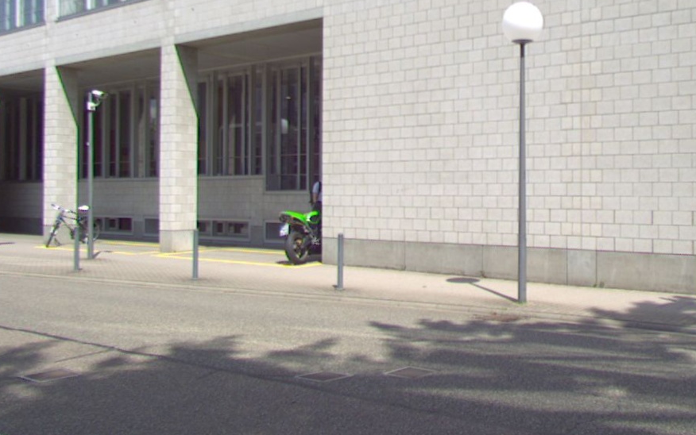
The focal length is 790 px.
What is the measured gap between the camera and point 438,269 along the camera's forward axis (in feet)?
44.3

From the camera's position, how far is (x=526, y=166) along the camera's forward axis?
12.3 metres

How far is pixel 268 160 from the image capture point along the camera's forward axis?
68.7 ft

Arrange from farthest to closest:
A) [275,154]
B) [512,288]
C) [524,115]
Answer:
[275,154], [512,288], [524,115]

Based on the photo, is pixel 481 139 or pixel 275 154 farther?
pixel 275 154

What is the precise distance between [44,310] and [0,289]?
3323 millimetres

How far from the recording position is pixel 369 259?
1480cm

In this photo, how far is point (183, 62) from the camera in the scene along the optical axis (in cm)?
1915

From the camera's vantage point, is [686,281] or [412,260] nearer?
[686,281]

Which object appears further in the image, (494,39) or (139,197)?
(139,197)

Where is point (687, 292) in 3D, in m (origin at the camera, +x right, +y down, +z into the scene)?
(4.56, 1.00, 10.18)

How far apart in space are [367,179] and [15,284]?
19.3ft

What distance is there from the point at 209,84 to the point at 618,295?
15.0 metres

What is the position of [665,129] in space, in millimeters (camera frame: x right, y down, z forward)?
(4497, -1199, 10670)

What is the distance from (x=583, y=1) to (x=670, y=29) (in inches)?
57.7

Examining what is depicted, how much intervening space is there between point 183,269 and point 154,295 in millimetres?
3083

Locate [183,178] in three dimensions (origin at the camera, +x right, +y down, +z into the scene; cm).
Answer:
(-372, -92, 1926)

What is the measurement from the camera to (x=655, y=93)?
10.7 metres

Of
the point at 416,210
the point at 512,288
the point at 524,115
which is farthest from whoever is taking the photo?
the point at 416,210

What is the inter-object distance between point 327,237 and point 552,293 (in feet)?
19.6

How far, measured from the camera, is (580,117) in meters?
11.6

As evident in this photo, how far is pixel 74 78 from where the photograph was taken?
23135 millimetres

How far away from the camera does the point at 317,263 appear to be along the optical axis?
49.2ft
